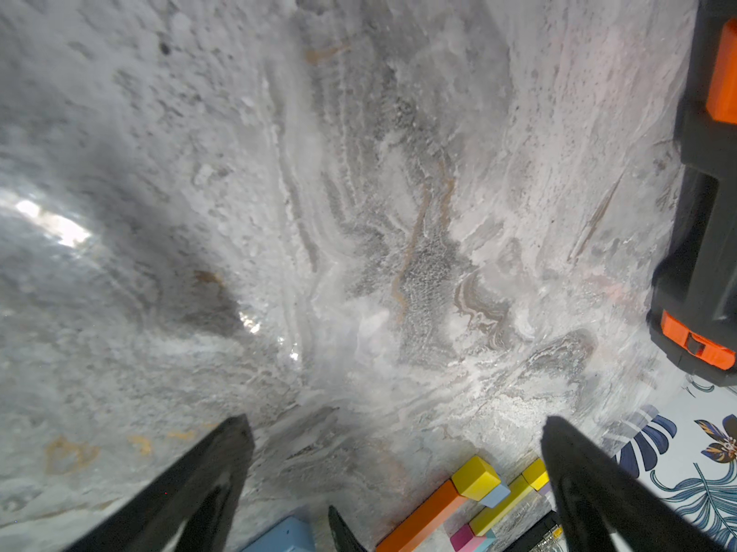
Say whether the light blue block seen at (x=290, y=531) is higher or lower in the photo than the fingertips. lower
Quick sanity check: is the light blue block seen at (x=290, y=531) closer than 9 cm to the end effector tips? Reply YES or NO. NO
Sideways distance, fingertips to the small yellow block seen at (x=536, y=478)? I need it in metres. 0.176 m right
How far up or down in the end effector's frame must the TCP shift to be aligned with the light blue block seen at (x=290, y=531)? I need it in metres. 0.124 m down
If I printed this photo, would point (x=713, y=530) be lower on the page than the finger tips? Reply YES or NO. YES
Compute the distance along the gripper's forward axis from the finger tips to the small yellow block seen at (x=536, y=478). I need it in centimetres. 16.8 cm
